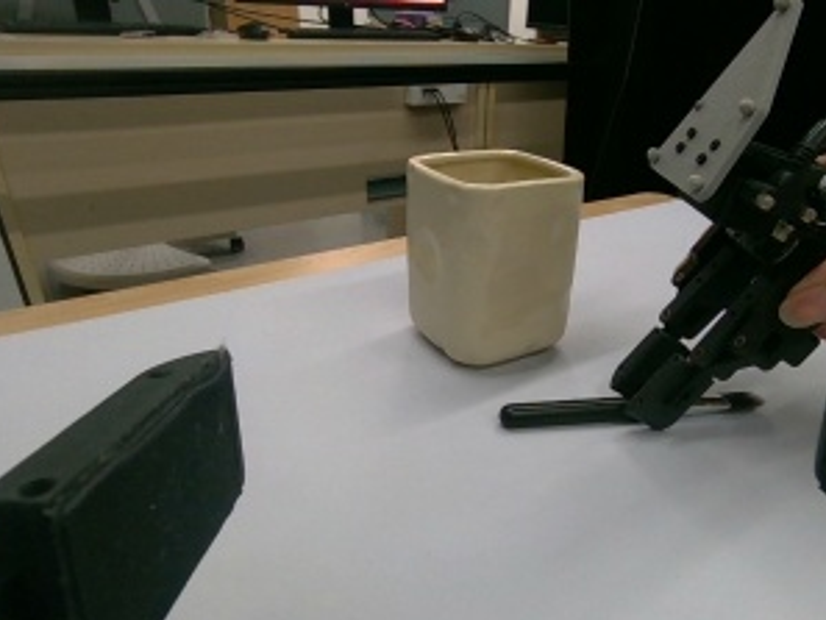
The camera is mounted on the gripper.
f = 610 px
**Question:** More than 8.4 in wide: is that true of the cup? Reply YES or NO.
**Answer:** NO.

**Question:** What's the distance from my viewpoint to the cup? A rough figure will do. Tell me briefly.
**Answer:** The cup lies at roughly 12 in from the camera.

